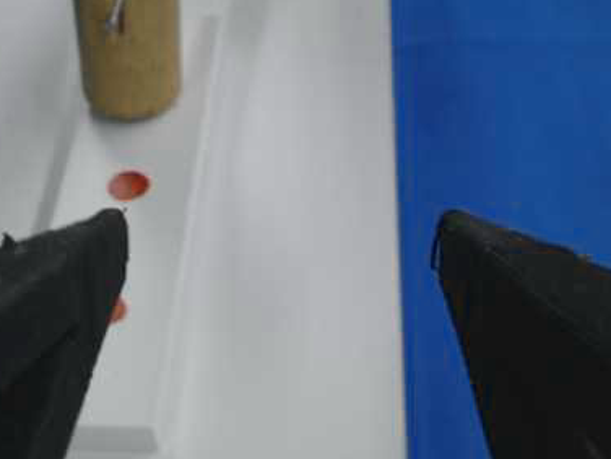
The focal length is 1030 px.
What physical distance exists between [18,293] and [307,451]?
0.856 ft

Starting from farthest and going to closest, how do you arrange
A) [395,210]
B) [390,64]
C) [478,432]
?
[390,64] > [395,210] > [478,432]

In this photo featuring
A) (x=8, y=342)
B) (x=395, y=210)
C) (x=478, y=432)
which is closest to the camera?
(x=8, y=342)

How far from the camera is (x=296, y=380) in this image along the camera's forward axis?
0.389 metres

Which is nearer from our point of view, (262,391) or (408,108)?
(262,391)

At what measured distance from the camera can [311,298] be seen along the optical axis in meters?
0.413

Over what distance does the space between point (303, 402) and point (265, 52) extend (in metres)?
0.196

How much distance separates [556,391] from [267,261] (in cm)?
31.3

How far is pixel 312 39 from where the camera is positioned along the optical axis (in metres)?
0.516

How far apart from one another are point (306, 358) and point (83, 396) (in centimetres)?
24.8

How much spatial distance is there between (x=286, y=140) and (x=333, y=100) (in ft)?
0.113

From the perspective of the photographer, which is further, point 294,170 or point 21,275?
point 294,170

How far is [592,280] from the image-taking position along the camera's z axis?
126 millimetres

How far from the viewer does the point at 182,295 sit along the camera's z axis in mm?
399

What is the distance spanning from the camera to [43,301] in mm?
128

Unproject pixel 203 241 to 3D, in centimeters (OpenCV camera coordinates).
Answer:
(-4.1, 0.5, 43.2)

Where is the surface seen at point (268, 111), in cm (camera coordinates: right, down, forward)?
(-1.6, -5.4, 48.3)

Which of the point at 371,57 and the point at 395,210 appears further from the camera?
the point at 371,57

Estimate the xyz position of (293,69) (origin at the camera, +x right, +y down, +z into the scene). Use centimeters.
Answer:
(-0.5, -7.6, 50.2)

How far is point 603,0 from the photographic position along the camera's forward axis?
0.542 m

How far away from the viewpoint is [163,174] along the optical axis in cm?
43.4

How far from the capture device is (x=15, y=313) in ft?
0.390

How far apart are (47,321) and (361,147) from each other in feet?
1.131
